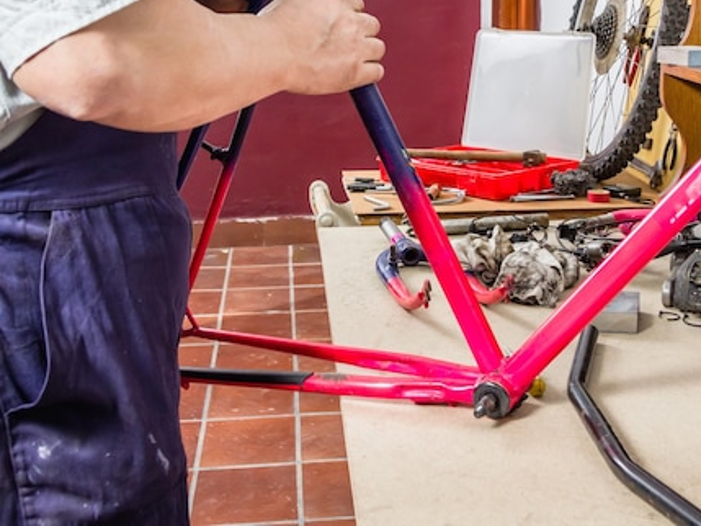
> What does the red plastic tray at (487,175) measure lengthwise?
About 1.1 feet.
